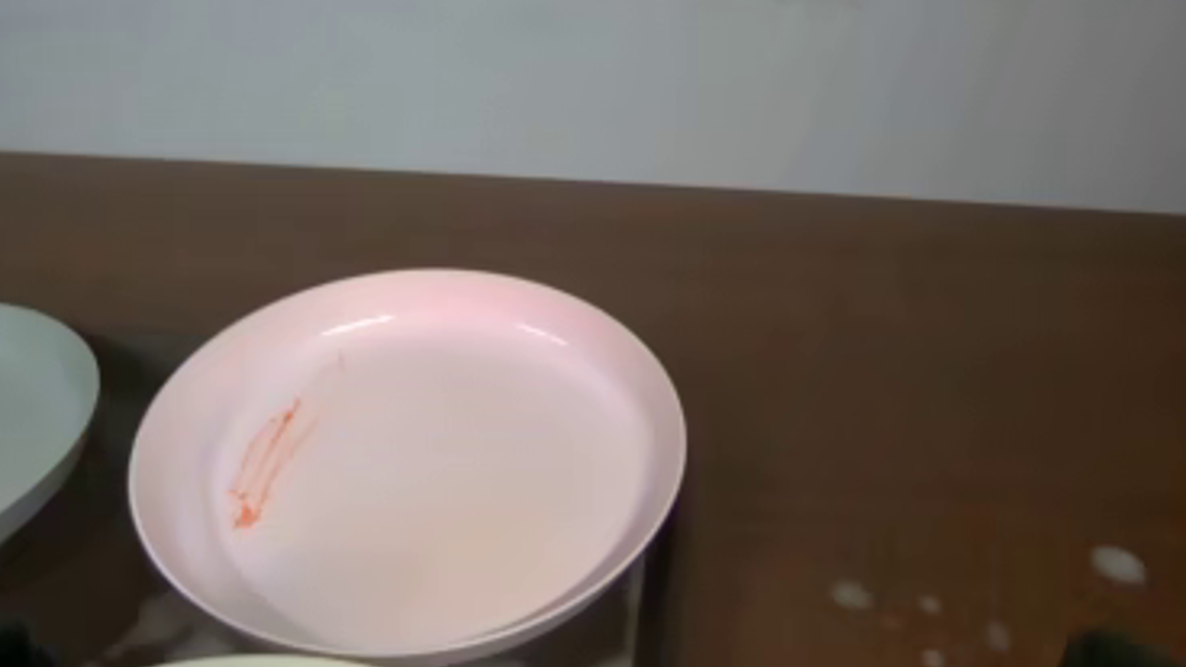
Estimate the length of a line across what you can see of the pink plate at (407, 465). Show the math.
Real span ≈ 18.4 cm
Edges: (130, 467), (684, 467)
Span in the image = 684 - 130 = 554 px
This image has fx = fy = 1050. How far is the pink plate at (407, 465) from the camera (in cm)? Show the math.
Distance from the camera = focal length * real span / span in the image = 1050 * 18.4 / 554 = 34.9 cm
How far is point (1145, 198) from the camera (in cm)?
58.6
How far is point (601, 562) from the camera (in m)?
0.335
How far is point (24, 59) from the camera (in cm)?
63.8
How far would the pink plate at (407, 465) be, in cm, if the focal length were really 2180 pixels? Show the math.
Distance from the camera = focal length * real span / span in the image = 2180 * 18.4 / 554 = 72.4 cm
